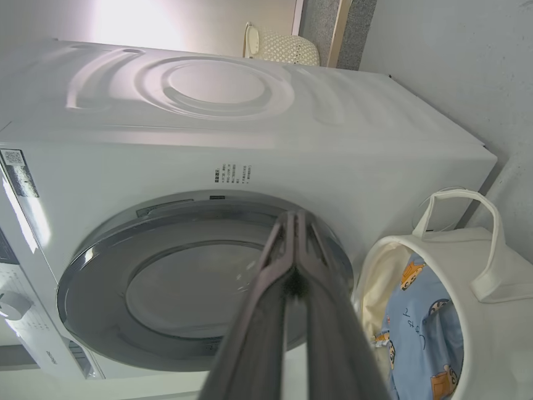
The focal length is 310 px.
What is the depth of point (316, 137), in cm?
43.5
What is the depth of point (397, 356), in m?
0.406
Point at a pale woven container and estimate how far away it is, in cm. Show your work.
Position in the image: (280, 49)
Opposite edges: (243, 39), (317, 48)
Span in the image = √((317 - 243)² + (48 - 39)²) = 75 px
Physical span ≈ 24.6 cm
Distance = focal length × physical span / span in the image = 310 × 24.6 / 75 = 101.7 cm
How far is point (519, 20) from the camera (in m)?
0.487
